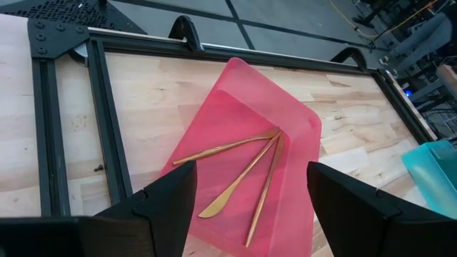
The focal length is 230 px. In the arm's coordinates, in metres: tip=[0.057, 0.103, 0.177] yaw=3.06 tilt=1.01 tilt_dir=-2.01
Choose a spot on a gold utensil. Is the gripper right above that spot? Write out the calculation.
Gold utensil: at (216, 205)
Spot straight below the gripper: (157, 230)
Offset right in the picture: about 0.067 m
Offset up in the picture: about 0.034 m
Picture right, in the arm's axes = (cos(yaw), sin(yaw)) = (cos(3.06), sin(3.06)) = (-0.997, 0.082)
Picture up, in the arm's axes = (-sin(yaw), cos(yaw)) = (-0.082, -0.997)
Move = offset right * picture right + offset up * picture up = 0.067 * (-0.997, 0.082) + 0.034 * (-0.082, -0.997) = (-0.070, -0.028) m
New position = tip + move = (0.057, 0.103) + (-0.070, -0.028) = (-0.013, 0.075) m
Distance to move = sqrt((-0.070)^2 + (-0.028)^2) = 0.075 m
Lined up (within 0.02 m)? 0.075 >= 0.02, so no
